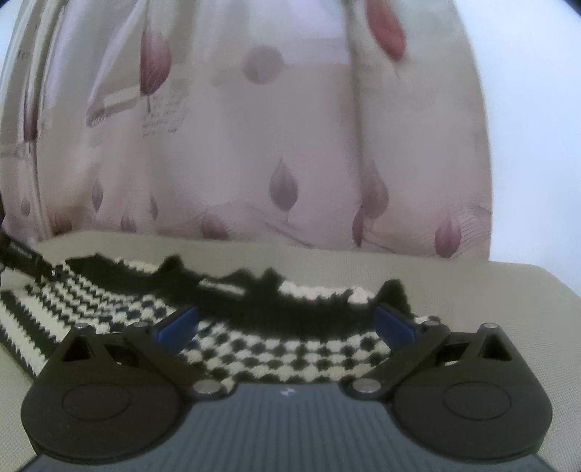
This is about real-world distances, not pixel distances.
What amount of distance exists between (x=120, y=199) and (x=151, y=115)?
0.829 ft

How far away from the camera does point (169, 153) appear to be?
1.506 ft

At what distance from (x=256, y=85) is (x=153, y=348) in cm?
46.6

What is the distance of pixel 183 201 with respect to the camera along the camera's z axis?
0.501 meters

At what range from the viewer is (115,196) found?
0.568m

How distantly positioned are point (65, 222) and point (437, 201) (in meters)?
0.927

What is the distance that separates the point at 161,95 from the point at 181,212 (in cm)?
23.6

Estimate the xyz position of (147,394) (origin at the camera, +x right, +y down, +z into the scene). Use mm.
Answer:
(-32, 35, 48)

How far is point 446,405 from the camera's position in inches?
1.72

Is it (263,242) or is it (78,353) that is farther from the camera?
(263,242)

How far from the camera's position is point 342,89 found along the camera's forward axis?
15.38 inches

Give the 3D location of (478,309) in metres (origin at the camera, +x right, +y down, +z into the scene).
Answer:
(0.223, 0.079, 0.253)

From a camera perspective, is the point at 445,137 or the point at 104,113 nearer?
the point at 445,137

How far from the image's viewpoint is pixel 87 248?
45.9 centimetres

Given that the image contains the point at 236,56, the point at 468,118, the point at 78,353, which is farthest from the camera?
the point at 236,56

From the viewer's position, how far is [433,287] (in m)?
0.314

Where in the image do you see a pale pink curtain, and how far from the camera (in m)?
(291, 145), 0.442 m

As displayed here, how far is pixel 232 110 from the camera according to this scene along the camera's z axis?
1.442 feet
